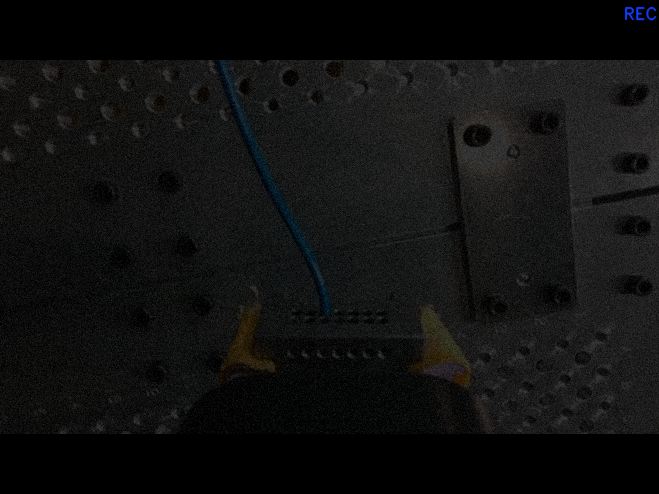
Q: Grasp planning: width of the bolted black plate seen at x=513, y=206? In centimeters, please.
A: 5.1
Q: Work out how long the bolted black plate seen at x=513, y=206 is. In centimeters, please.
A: 9.9
